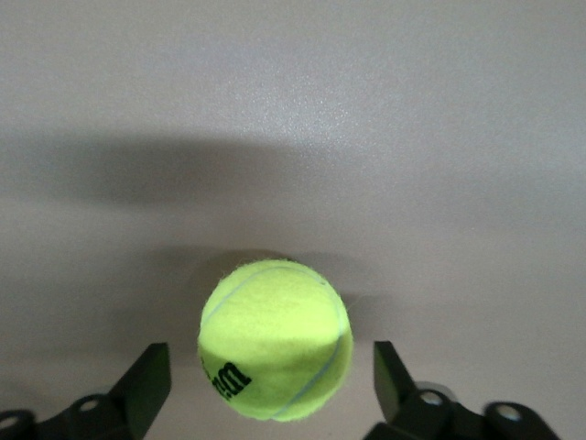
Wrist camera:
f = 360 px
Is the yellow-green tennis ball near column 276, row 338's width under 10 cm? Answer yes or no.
yes
